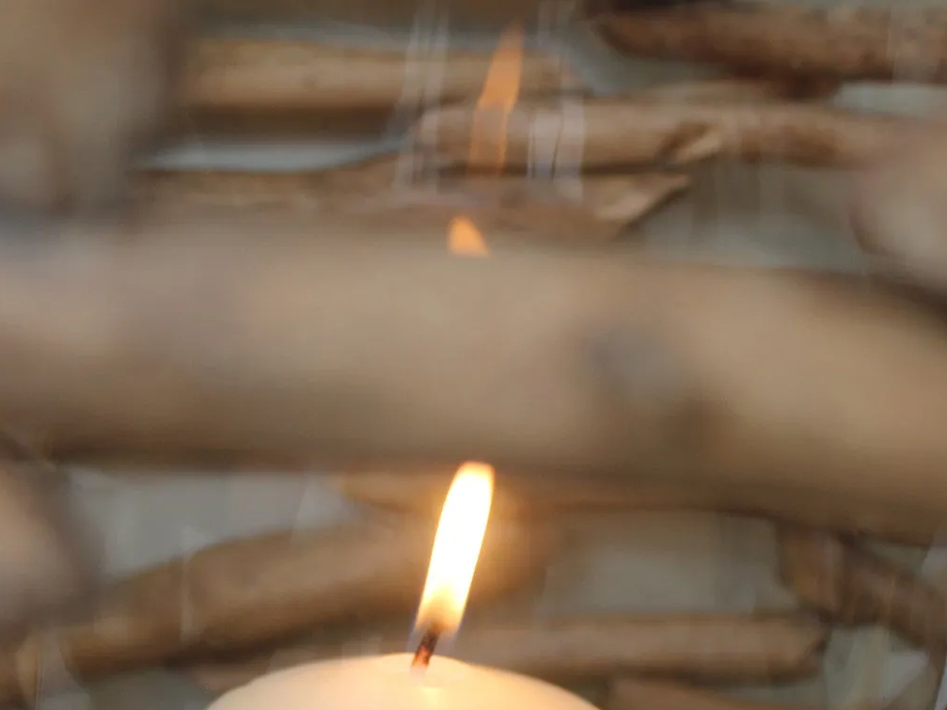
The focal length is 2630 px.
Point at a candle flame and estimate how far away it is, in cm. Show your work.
Position in the image: (453, 559)
Endpoints: (422, 667), (479, 465)
Apparent span = √((479 - 422)² + (667 - 465)²) = 210 px
True span ≈ 3.2 cm
Distance from the camera = focal length · true span / apparent span = 2630 · 3.2 / 210 = 40.1 cm
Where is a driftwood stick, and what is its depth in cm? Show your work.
Position in the image: (596, 649)
Endpoints: (185, 672), (821, 643)
Apparent span = √((821 - 185)² + (672 - 643)²) = 637 px
True span ≈ 11.1 cm
Distance from the camera = focal length · true span / apparent span = 2630 · 11.1 / 637 = 45.8 cm
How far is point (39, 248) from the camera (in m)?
0.282
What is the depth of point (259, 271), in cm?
28.4
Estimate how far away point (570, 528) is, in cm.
44.5
